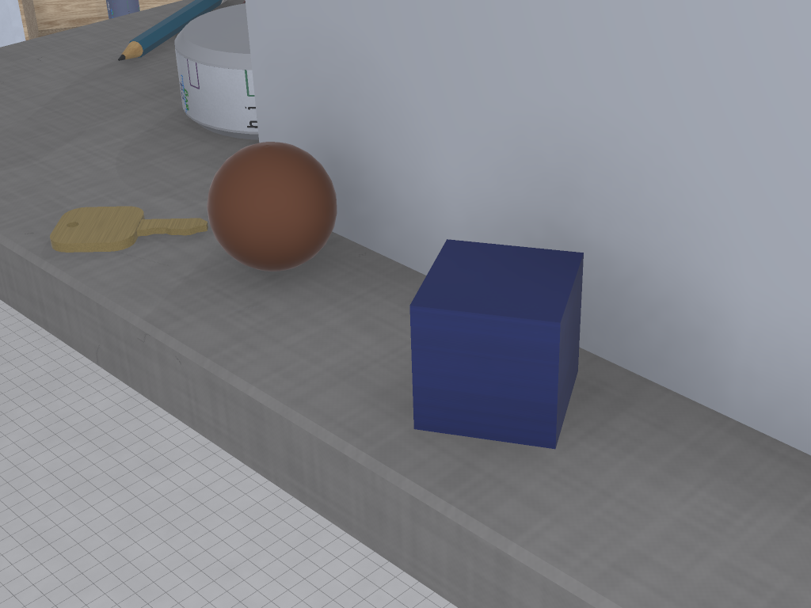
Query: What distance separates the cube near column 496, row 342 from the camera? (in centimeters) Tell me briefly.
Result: Somewhere near 27.5 centimetres.
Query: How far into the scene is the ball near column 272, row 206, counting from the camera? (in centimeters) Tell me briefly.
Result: 34.5 centimetres, roughly.
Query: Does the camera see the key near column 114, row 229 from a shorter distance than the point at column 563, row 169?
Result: no
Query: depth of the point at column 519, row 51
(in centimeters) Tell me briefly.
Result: I'd estimate 30.2 centimetres.
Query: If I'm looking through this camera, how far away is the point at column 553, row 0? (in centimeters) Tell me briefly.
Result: The camera is 28.8 centimetres from the point at column 553, row 0.
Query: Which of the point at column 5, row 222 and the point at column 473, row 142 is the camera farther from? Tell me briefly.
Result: I think the point at column 5, row 222.
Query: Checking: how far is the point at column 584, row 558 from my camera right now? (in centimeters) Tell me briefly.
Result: Depth: 25.2 centimetres.
